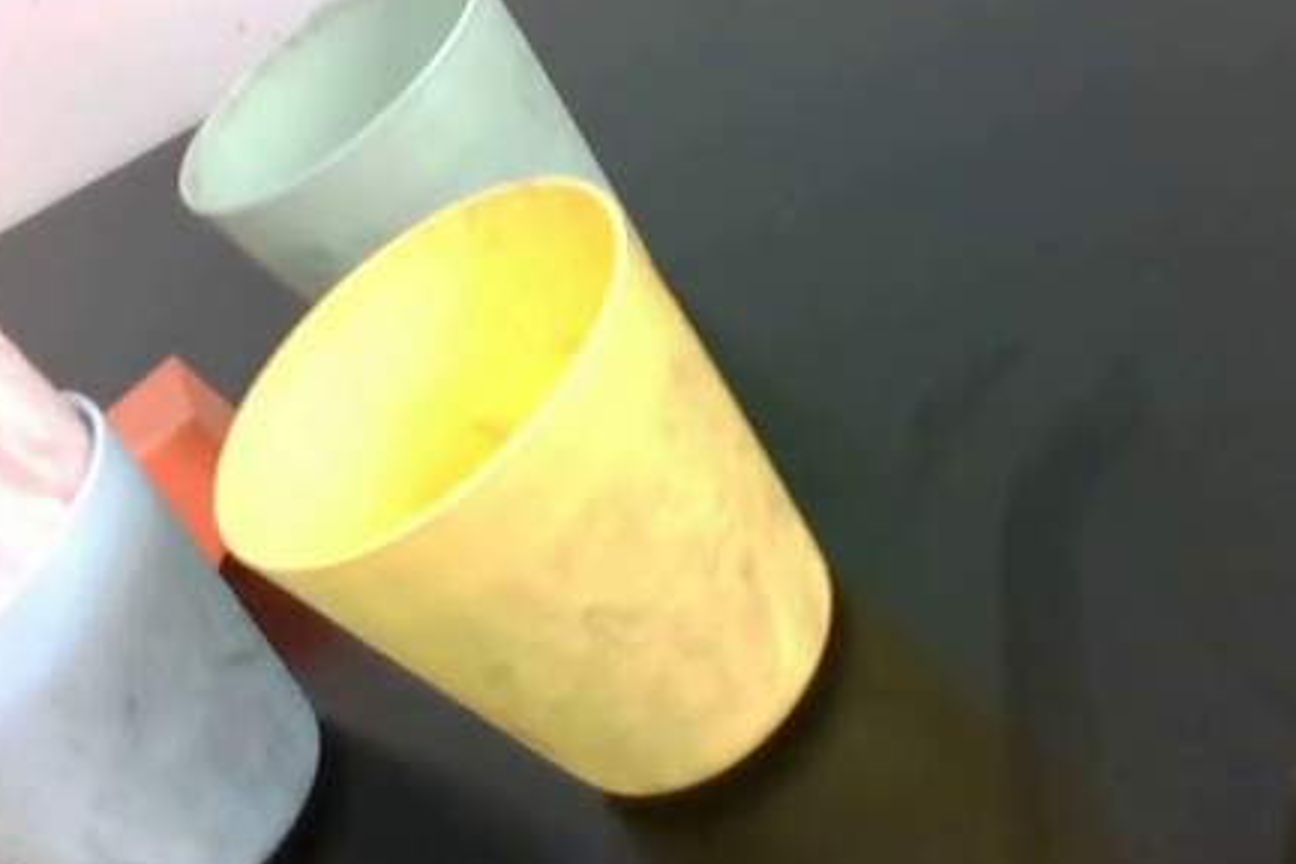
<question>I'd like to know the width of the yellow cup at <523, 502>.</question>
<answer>0.069 metres</answer>
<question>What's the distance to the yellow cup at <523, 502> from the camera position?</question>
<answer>0.251 metres</answer>
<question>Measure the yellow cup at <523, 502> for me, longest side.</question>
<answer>0.104 metres</answer>
